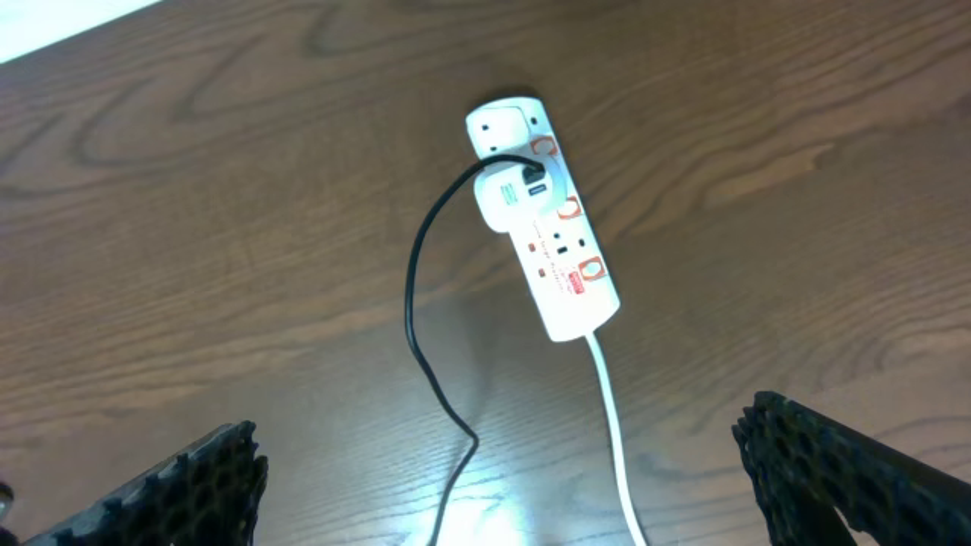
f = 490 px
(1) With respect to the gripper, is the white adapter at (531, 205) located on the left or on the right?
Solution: Right
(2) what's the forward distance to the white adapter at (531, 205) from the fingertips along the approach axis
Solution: ~292 mm
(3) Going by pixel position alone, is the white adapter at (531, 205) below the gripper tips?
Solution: No
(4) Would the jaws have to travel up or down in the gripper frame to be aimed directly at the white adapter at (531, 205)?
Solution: Down
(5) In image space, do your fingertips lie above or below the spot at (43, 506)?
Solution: Above
